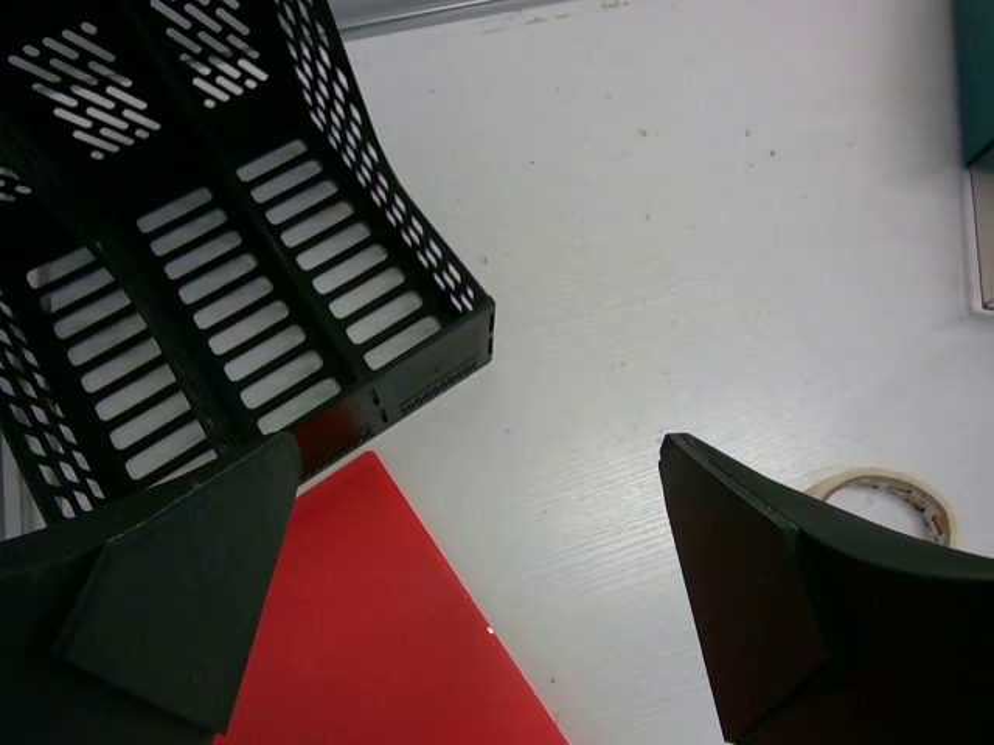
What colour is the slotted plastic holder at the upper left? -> Black
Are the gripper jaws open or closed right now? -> The gripper jaws are open.
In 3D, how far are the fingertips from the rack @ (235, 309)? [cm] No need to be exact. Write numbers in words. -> thirty-three centimetres
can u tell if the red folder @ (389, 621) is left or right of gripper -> left
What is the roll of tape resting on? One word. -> Table
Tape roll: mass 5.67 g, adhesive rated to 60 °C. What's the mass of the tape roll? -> 5.67 g
